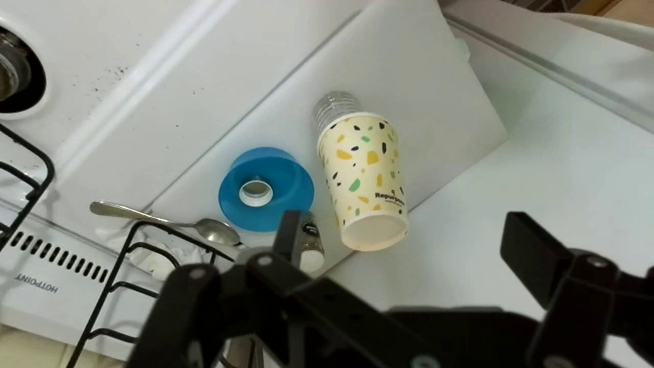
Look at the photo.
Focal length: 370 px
Estimate the cup's real width, not how big it looks in the image. Roughly 2.7 inches
Please, the length of the cup? Roughly 5.3 inches
